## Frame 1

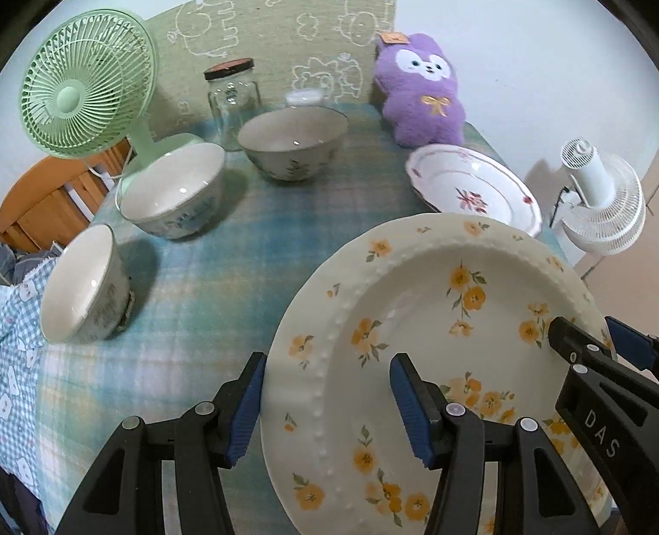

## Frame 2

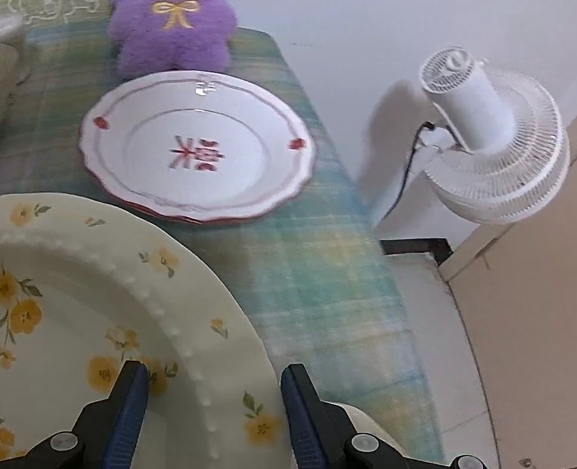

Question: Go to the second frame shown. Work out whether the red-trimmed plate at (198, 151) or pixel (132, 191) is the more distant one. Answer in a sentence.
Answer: Comparing the red-trimmed plate at (198, 151) with pixel (132, 191), the object at greater depth is the red-trimmed plate at (198, 151).

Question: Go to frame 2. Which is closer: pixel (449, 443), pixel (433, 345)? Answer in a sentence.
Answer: Looking at pixel (449, 443) and pixel (433, 345), the camera sits closer to pixel (449, 443).

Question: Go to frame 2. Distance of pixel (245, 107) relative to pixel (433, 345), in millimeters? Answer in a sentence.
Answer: From pixel (433, 345) to pixel (245, 107) it is 1091 millimetres.

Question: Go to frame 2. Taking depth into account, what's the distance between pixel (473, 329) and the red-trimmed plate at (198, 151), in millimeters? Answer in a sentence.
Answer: The distance from pixel (473, 329) to the red-trimmed plate at (198, 151) is 1229 millimetres.

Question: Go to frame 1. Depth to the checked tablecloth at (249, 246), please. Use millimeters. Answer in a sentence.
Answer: In camera coordinates, the checked tablecloth at (249, 246) has a depth of 255 millimetres.

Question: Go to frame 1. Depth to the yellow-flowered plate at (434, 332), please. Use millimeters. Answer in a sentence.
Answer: Looking through the camera, the yellow-flowered plate at (434, 332) is about 132 millimetres away.

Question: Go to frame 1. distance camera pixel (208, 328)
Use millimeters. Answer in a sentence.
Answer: By my estimate, pixel (208, 328) is 206 millimetres from the camera.

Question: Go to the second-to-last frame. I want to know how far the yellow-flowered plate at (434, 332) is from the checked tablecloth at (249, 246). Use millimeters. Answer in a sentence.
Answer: Going straight from the yellow-flowered plate at (434, 332) to the checked tablecloth at (249, 246) covers 192 millimetres.

